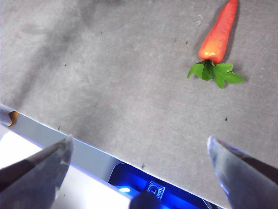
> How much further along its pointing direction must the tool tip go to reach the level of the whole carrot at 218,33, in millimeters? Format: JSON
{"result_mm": 238}
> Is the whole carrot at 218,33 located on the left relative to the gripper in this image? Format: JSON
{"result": false}
